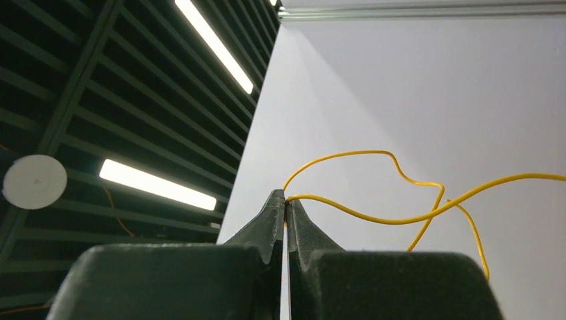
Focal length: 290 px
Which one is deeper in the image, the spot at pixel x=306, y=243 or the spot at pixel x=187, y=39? the spot at pixel x=187, y=39
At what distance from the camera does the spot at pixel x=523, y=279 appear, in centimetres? 53.7cm
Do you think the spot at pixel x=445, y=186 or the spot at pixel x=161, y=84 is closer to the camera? the spot at pixel x=445, y=186
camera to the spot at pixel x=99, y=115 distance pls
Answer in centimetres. 149.1cm
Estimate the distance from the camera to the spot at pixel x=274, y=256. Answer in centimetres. 7.3cm
